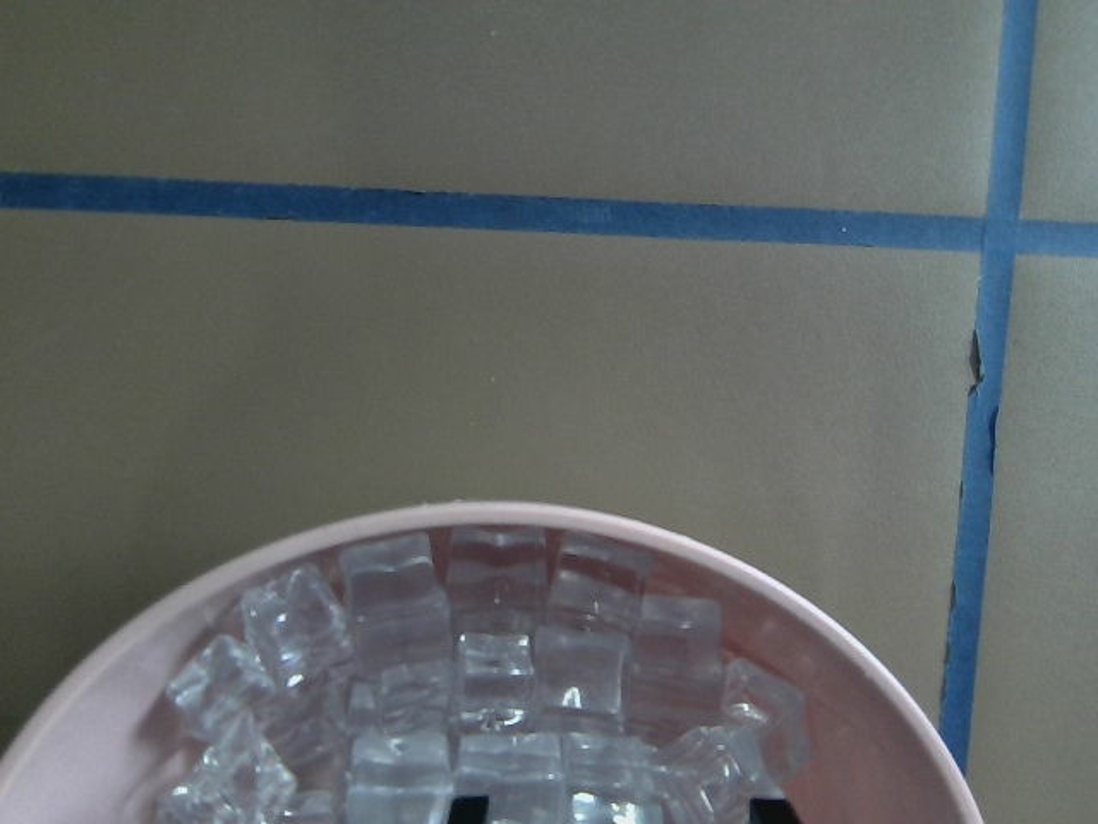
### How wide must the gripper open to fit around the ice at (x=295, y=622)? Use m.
0.021 m

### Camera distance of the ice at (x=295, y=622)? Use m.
0.181 m

